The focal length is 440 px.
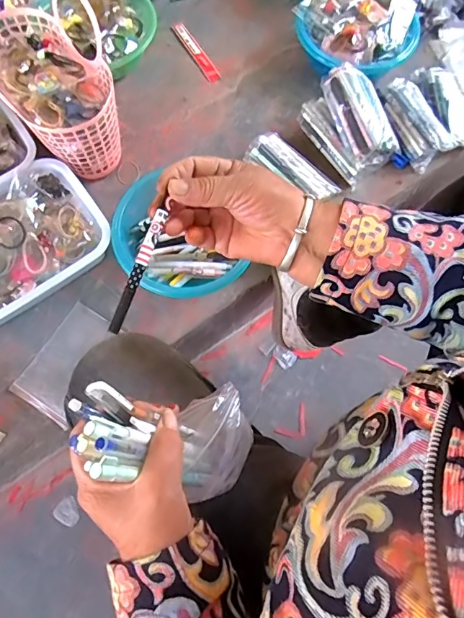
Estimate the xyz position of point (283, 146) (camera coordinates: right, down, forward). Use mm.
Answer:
(91, -286, 769)

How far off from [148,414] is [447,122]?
789 mm

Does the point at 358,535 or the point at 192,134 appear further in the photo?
the point at 192,134

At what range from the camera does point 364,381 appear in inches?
33.92

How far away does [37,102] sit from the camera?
0.686m

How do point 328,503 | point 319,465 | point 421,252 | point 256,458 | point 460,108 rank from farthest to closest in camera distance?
1. point 460,108
2. point 256,458
3. point 319,465
4. point 421,252
5. point 328,503

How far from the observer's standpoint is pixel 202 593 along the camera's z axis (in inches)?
10.98

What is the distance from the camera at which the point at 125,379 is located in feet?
1.321

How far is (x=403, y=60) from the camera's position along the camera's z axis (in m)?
0.839

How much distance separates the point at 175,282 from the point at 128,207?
14.7 centimetres

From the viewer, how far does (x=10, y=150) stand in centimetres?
74.1

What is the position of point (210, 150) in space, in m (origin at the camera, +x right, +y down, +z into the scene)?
(-0.041, -0.298, 0.823)

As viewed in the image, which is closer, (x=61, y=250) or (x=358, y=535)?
(x=358, y=535)

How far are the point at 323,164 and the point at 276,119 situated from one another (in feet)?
0.430

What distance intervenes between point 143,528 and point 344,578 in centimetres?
12.9

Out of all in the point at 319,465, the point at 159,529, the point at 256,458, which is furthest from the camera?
the point at 256,458

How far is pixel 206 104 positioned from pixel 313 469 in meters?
0.729

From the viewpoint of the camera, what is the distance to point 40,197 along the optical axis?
2.330ft

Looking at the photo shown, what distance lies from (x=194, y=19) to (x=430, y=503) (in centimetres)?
105.3

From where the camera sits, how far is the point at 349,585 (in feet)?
0.650

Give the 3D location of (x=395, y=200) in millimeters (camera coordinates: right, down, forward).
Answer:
(311, -206, 831)

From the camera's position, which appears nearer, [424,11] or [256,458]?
[256,458]

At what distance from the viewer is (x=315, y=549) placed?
0.745ft
